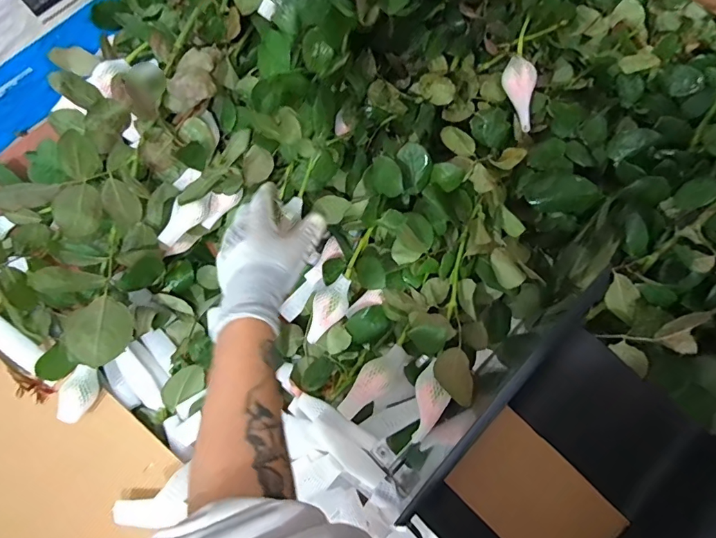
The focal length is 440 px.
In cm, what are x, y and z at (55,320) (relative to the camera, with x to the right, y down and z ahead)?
(-35.3, 6.1, 52.0)

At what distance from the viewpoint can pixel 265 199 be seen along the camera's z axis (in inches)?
17.16

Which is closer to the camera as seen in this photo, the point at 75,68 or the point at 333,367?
the point at 333,367

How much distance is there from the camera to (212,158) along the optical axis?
1.677 feet

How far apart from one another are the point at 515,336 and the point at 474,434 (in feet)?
0.543

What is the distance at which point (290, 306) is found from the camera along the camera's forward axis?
0.508 metres

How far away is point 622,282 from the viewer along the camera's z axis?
1.254 feet

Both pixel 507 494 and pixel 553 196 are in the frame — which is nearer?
pixel 507 494

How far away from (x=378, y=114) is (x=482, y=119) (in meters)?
0.137

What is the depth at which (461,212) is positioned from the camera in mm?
459

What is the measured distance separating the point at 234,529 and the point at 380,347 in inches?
9.85

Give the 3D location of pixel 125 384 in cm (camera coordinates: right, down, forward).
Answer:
(-25.7, 12.8, 49.1)

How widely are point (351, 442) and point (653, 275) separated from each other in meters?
0.332

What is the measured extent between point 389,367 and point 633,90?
432 millimetres

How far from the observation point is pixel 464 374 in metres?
0.391

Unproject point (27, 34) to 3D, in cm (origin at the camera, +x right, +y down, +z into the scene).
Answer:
(-41.1, -29.1, 55.2)

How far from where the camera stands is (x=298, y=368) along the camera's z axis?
18.89 inches

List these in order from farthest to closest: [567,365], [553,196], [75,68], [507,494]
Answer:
[75,68] > [553,196] > [567,365] > [507,494]

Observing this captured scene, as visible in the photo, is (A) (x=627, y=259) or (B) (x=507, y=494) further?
(A) (x=627, y=259)

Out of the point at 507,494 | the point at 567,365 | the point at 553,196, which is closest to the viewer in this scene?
the point at 507,494

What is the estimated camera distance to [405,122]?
545 millimetres

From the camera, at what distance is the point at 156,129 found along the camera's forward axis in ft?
1.548

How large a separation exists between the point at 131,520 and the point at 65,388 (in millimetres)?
148
